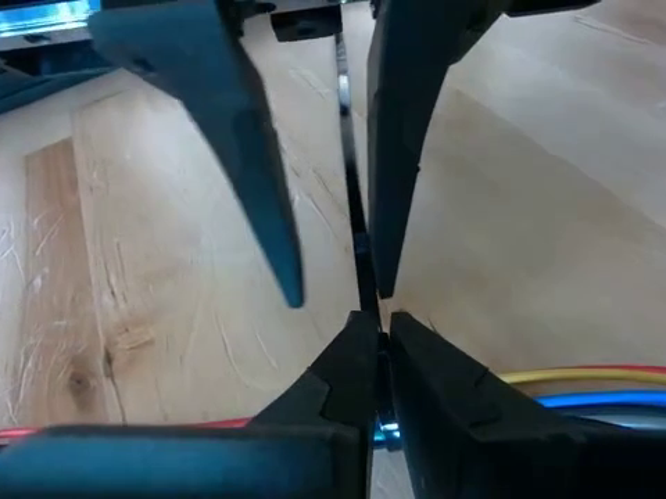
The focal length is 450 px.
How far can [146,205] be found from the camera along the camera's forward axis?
0.643ft

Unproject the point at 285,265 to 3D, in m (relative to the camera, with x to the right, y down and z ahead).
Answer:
(-0.012, 0.004, 0.116)

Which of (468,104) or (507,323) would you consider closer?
(507,323)

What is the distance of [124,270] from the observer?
0.564 ft

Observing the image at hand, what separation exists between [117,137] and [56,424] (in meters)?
0.155

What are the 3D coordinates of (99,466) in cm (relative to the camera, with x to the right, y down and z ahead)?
(-1.8, 1.7, 3.5)

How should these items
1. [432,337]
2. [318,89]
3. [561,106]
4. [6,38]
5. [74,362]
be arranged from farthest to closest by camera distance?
[318,89], [561,106], [74,362], [6,38], [432,337]

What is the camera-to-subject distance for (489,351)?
0.410 ft

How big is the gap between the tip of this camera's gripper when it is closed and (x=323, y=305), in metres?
0.039

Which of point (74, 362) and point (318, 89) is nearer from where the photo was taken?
point (74, 362)

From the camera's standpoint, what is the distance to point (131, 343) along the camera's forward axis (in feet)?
0.489

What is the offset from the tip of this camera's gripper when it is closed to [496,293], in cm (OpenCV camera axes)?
(3.9, -0.7, 2.7)

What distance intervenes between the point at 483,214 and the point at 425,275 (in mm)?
33

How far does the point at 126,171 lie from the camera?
8.49 inches

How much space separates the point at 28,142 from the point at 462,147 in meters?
0.236

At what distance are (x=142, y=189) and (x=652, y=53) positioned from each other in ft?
0.785

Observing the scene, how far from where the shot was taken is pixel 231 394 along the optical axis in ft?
0.428

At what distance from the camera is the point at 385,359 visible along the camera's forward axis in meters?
0.094

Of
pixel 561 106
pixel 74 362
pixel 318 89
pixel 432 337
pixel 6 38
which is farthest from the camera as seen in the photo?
pixel 318 89

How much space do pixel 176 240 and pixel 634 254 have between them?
6.29 inches

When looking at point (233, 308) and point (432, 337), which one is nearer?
point (432, 337)

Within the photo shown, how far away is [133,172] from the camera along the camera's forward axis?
0.701 feet

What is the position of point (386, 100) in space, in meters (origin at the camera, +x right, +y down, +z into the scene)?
(0.012, -0.034, 0.103)

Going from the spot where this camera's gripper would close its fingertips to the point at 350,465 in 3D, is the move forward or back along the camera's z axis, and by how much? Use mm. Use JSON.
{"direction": "back", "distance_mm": 75}

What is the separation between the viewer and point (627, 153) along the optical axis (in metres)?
0.164

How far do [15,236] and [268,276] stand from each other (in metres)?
0.126

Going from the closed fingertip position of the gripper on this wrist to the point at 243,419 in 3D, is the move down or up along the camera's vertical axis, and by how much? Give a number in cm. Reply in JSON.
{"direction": "down", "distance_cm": 2.8}
